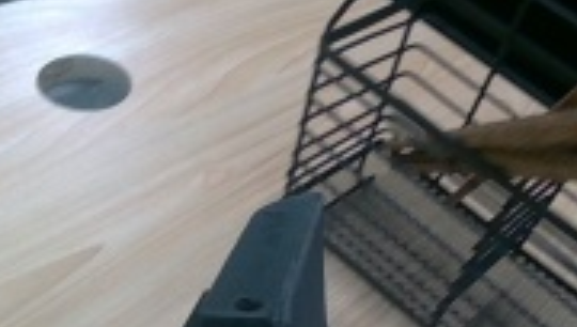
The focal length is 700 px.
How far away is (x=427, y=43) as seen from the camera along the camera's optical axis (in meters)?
0.52

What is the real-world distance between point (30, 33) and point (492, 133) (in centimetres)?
31.8

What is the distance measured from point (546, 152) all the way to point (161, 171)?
0.24 m

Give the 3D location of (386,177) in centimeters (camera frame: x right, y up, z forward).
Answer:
(5.8, -0.9, 40.1)

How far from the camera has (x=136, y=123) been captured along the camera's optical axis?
0.40 meters

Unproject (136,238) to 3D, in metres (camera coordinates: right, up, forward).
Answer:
(-0.071, -0.037, 0.345)

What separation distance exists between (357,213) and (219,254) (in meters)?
0.08

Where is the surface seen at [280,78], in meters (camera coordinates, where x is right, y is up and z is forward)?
(-0.003, 0.054, 0.455)

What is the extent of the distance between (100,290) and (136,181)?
69 mm

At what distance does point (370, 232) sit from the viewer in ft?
1.21

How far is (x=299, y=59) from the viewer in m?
0.47

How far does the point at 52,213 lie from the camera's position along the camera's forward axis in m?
0.35

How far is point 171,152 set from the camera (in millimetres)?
390

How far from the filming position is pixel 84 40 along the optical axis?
1.463 ft

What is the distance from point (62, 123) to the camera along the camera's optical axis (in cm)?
39.2

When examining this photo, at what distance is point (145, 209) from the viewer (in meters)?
0.36

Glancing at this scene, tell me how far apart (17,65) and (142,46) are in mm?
72

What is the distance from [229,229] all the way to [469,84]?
0.19 metres

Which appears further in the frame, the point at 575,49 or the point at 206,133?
the point at 575,49
